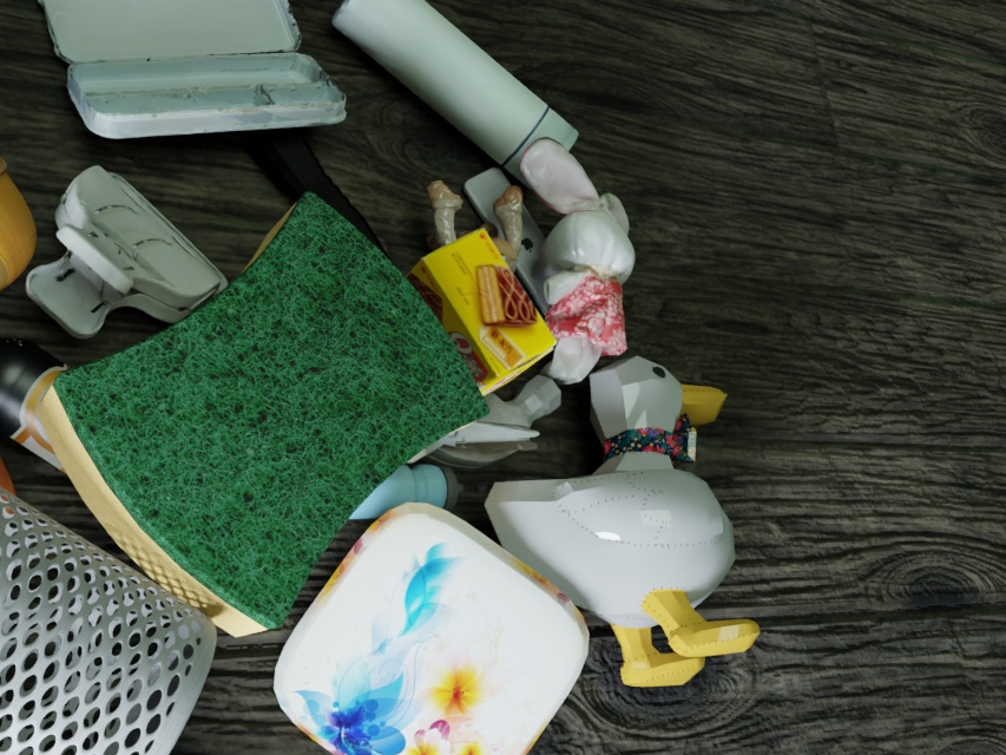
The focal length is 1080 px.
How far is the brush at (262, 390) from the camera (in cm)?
71.1
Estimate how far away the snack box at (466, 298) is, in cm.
81.8
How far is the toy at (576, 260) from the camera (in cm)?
91.5
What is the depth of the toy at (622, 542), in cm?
84.9
